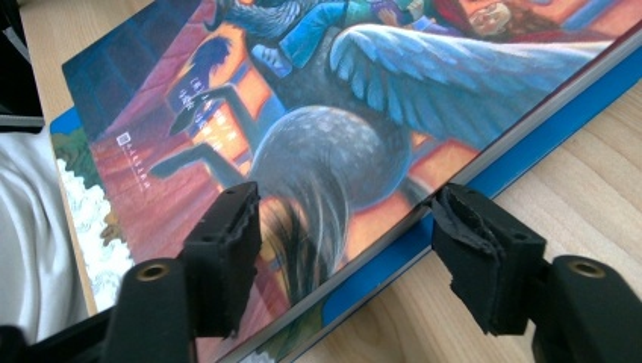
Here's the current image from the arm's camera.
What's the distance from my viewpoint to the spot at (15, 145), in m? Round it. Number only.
0.27
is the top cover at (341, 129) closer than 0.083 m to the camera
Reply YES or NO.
NO.
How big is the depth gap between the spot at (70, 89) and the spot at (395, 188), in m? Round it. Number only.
0.05
